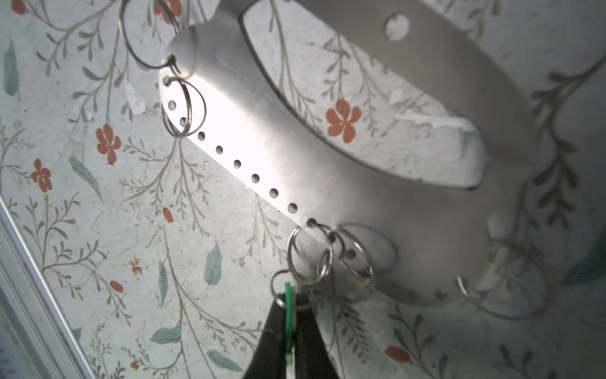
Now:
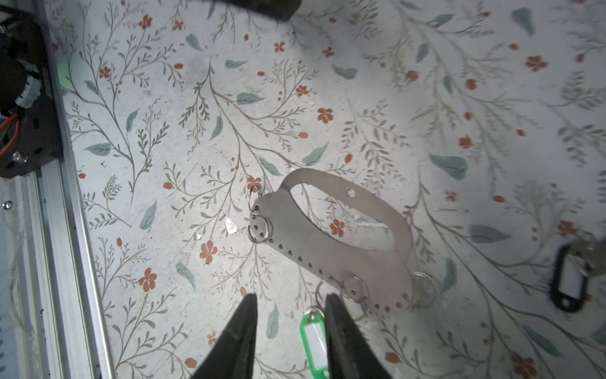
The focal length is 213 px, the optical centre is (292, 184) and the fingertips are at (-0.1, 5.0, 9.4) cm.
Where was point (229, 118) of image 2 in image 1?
out of view
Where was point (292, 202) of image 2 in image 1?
[247, 50]
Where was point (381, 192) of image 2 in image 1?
[490, 25]
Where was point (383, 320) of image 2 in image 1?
[398, 304]
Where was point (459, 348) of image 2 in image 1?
out of view
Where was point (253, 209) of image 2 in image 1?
[165, 63]
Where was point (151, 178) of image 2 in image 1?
out of view
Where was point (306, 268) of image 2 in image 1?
[265, 197]
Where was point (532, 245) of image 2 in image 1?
out of view
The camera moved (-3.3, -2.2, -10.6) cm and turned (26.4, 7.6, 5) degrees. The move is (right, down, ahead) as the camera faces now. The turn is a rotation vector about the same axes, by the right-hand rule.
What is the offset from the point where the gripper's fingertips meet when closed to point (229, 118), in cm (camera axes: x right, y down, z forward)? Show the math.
Match in image 1: out of view, so can't triangulate
Estimated depth ≈ 22.7 cm
Right of the camera ≈ -6.7 cm
Down from the camera ≈ -6.5 cm
Offset = (right, down, depth) − fingertips = (-6.7, -6.5, 22.7) − (-0.1, 5.0, 9.4) = (-6.6, -11.5, 13.3) cm
If I closed now, would that point be between the fingertips? no
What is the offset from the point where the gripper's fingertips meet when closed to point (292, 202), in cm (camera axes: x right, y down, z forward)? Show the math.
Match in image 1: (247, 50)
Lens distortion: small
Corrected for the turn = (247, 50) rotated by (-26.4, -7.6, -5) degrees = (219, 165)
Parallax in x = 219 − 292 = -73 px
Pixels from centre = 219 − 292 = -73 px
Depth = (focal length × move right − pixels from centre × move ahead) / parallax = (213 × (-3.3) − (-73) × (-10.6)) / (-73) = (-702.9 − 773.8) / (-73) = -1476.7 / (-73) = 20.2 cm
Right of the camera ≈ 0.1 cm
Down from the camera ≈ 1.6 cm
Offset = (right, down, depth) − fingertips = (0.1, 1.6, 20.2) − (-0.1, 5.0, 9.4) = (0.2, -3.4, 10.8) cm
If I closed now, would that point be between the fingertips? no
